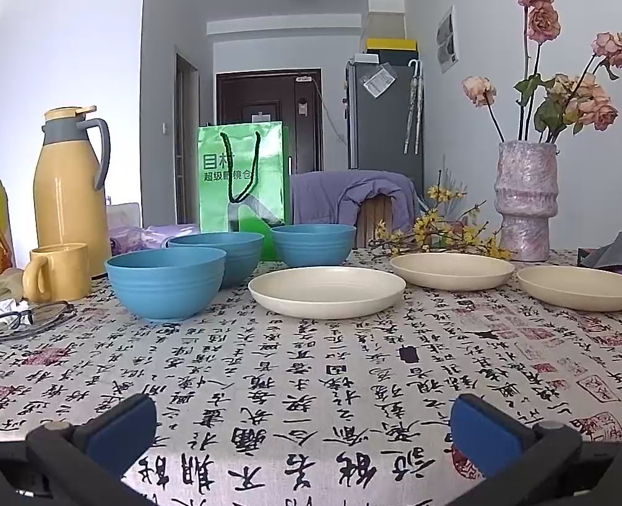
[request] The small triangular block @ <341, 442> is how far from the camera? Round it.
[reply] not in the image
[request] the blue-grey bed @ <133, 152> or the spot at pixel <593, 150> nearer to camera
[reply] no blue-grey bed in view
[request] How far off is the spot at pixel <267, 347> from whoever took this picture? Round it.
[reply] 44 centimetres
